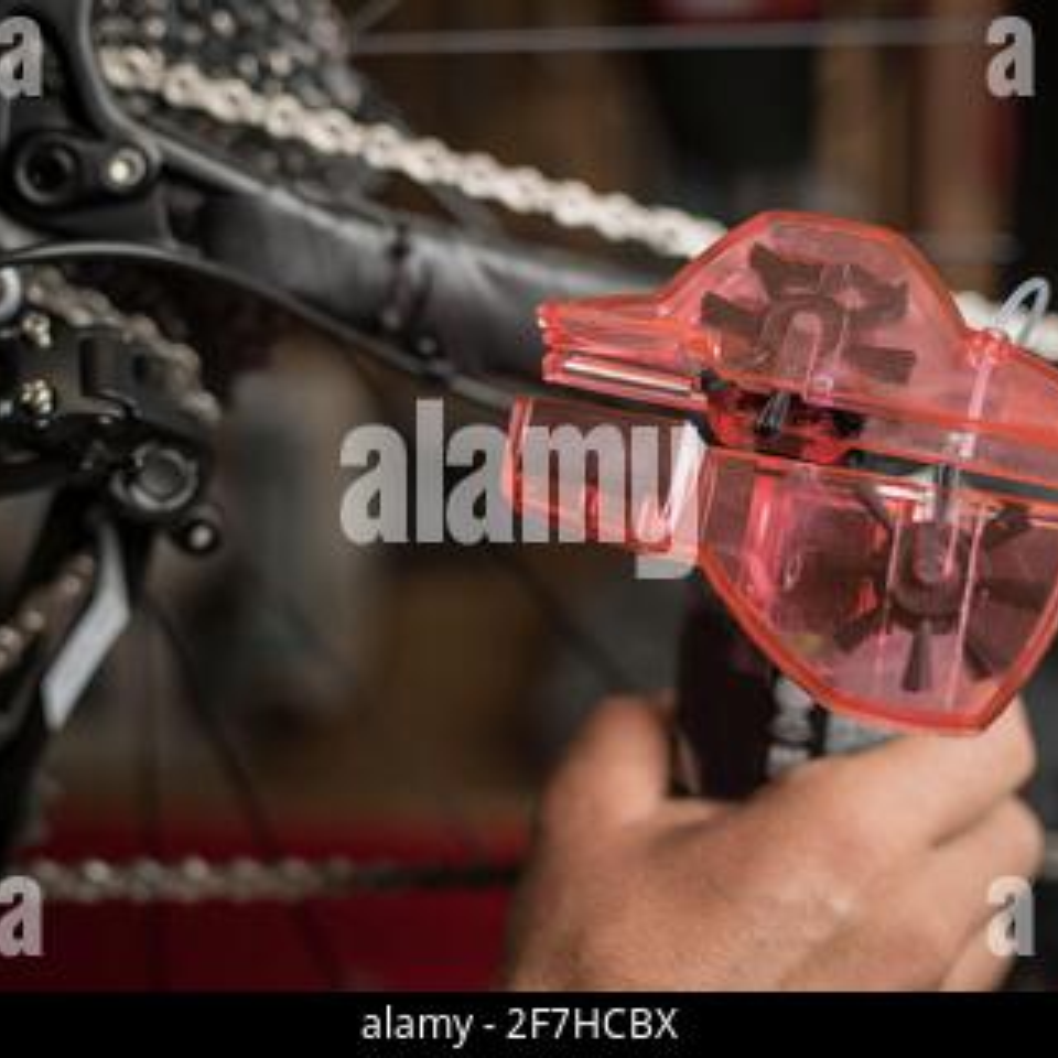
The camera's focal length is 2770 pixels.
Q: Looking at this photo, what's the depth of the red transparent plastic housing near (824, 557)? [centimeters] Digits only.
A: 53.9
